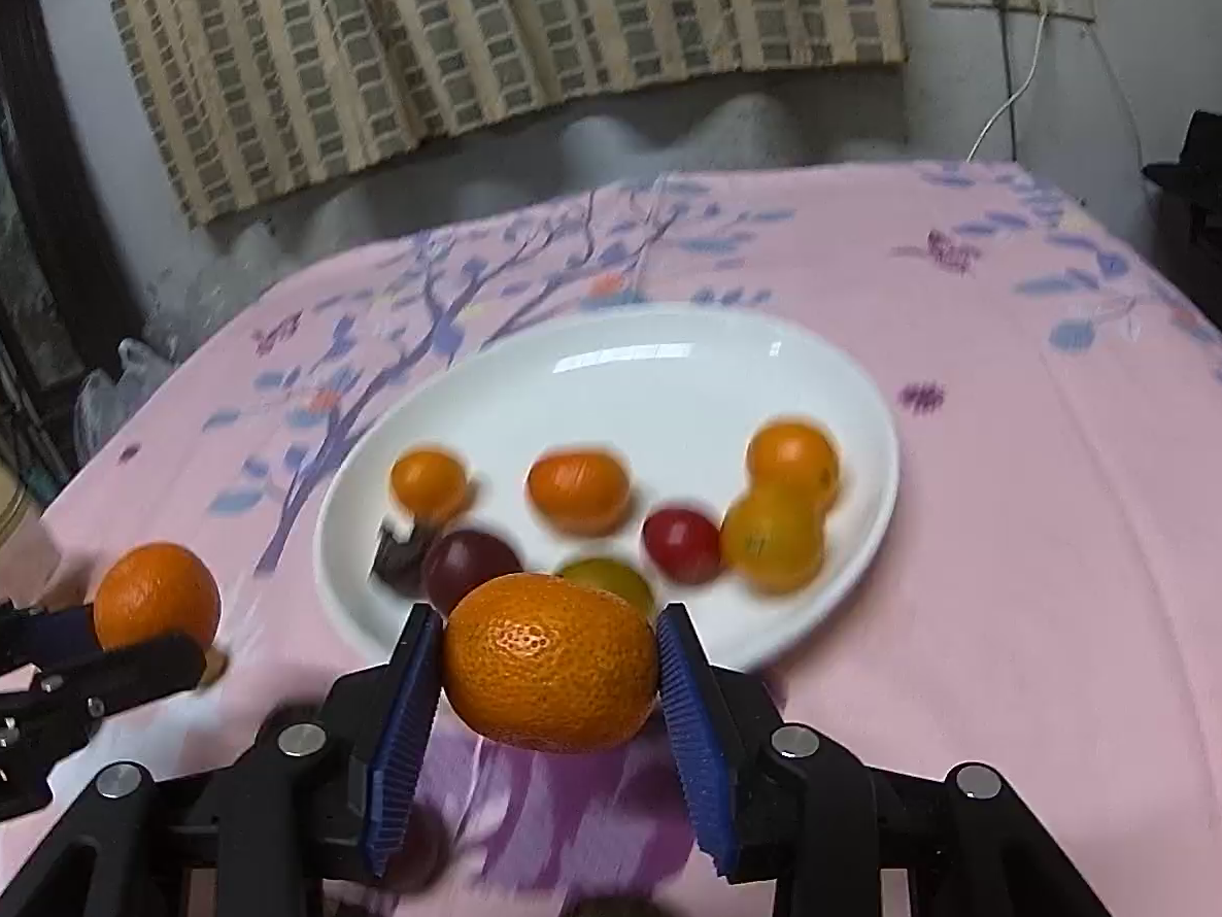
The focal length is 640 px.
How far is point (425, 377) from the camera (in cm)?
43.9
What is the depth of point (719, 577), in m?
0.231
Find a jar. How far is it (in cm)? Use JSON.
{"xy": [6, 538], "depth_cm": 28.6}
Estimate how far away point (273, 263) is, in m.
1.290
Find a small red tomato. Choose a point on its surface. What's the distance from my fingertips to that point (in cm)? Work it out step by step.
Where the fingertips would meet: pixel (556, 636), depth: about 12.9 cm
Small red tomato: pixel (681, 538), depth: about 22.0 cm
Forward = object depth - fingertip depth = 22.0 - 12.9 = 9.1 cm
Right of the fingertips: about 4.5 cm
Down from the fingertips: about -0.9 cm
Total distance = sqrt(forward^2 + right^2 + down^2) = sqrt(9.1^2 + 4.5^2 + (-0.9)^2) = 10.2 cm
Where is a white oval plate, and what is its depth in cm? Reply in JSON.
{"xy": [664, 384], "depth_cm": 33.7}
